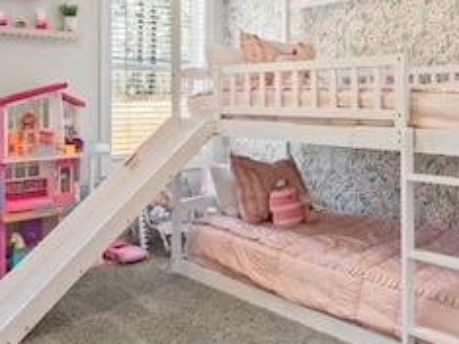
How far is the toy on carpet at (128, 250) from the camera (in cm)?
379.7
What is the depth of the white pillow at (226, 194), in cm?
377.7
